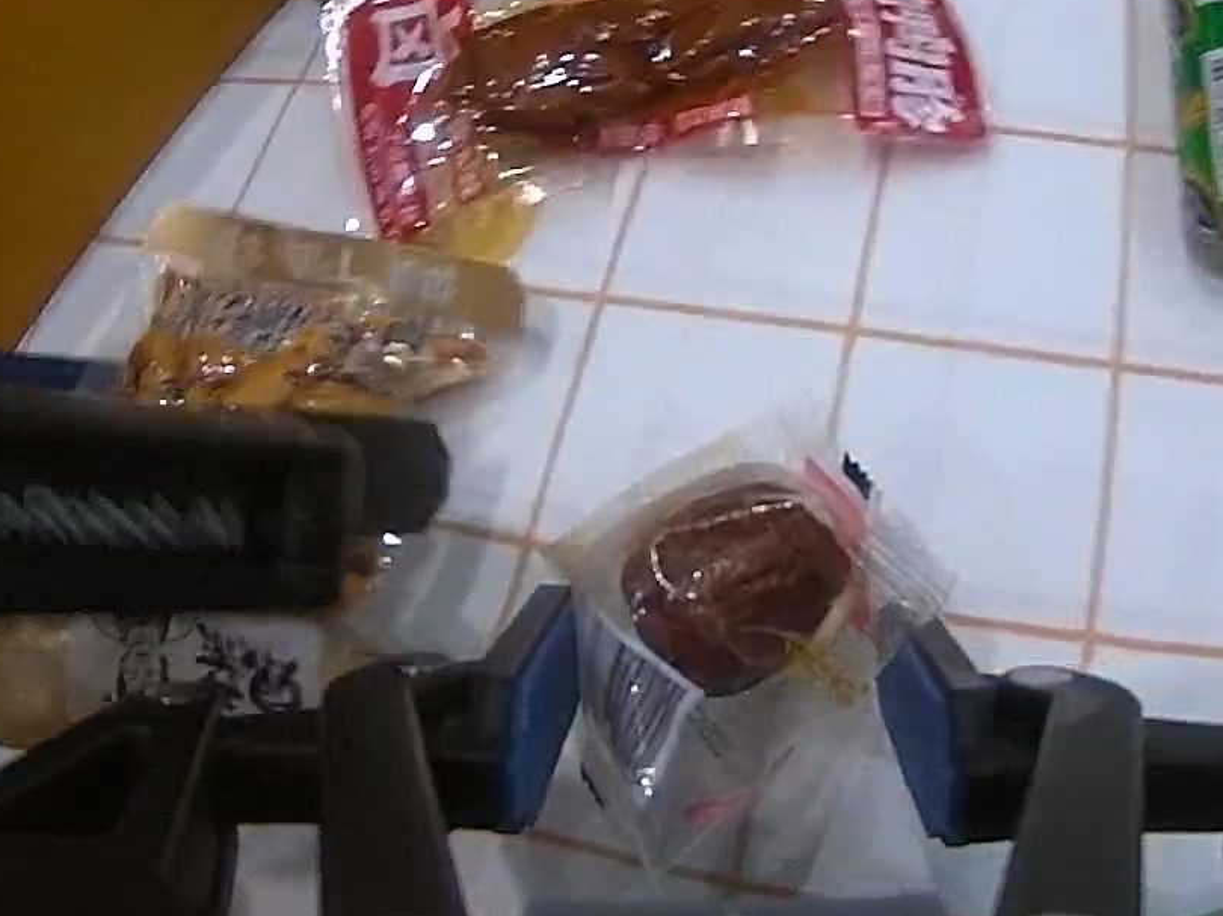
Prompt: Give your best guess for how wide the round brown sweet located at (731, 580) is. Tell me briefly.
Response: That'd be about 0.026 m.

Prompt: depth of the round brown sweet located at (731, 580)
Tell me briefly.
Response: The depth is 0.138 m.

